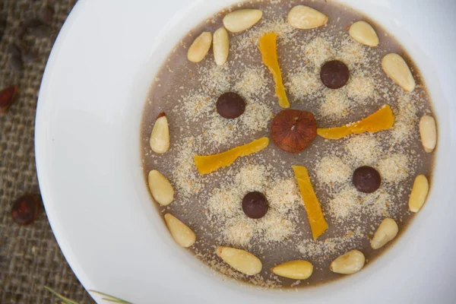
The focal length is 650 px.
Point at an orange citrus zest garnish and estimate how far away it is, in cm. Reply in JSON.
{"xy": [362, 125], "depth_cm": 24.6}
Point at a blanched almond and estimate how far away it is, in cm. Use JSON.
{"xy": [240, 260], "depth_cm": 25.1}
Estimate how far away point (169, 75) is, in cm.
25.7
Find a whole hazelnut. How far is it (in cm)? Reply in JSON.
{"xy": [293, 130], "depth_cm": 24.1}
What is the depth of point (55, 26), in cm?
26.1
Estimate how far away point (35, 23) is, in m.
0.26
